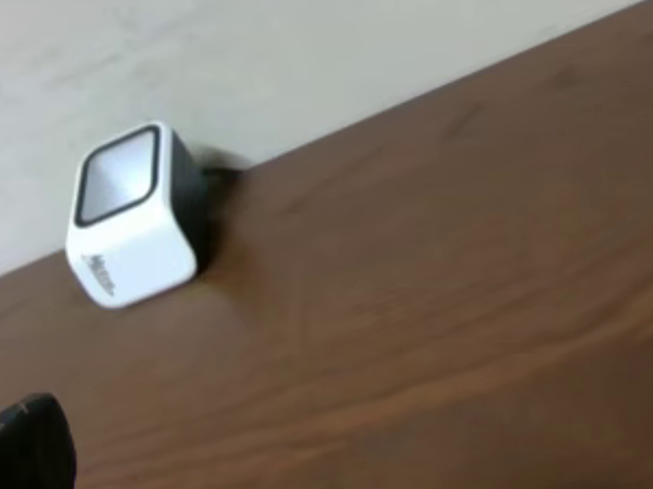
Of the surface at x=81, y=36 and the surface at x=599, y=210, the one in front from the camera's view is the surface at x=599, y=210.
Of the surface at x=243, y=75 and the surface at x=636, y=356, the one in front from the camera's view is the surface at x=636, y=356.
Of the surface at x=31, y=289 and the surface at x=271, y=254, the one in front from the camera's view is the surface at x=271, y=254.
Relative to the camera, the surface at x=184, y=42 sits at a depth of 585 mm.
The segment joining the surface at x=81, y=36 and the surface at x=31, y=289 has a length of 228 mm.
